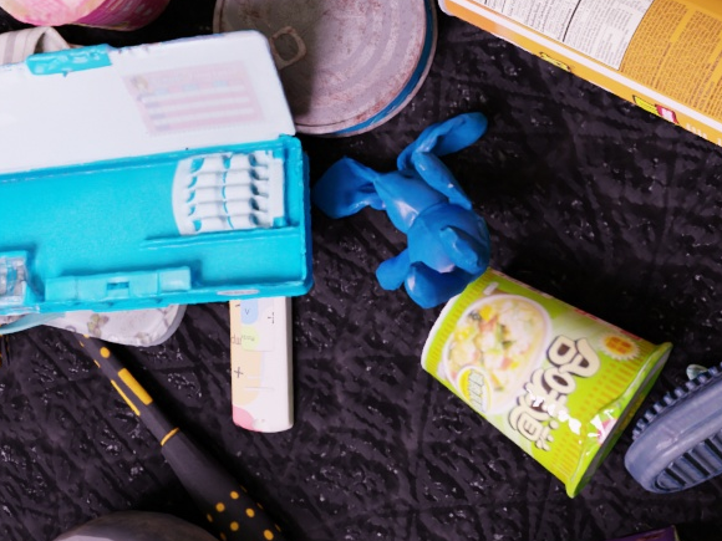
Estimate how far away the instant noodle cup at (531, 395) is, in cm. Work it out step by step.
Edges: (450, 300), (627, 425)
Actual size ≈ 12.1 cm
Size in pixels = sqrt((627 - 450)^2 + (425 - 300)^2) = 217 px
Focal length ≈ 1140 px
Distance = focal length * actual size / size in pixels = 1140 * 12.1 / 217 = 63.6 cm
